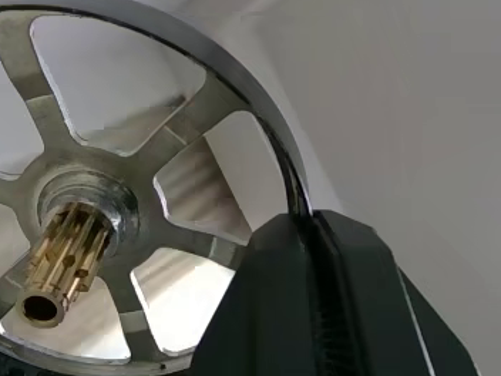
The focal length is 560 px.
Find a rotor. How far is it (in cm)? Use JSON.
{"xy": [57, 220], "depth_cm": 11.1}
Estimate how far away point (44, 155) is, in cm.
11.1
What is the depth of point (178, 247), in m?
0.120
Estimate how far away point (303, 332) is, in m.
0.067
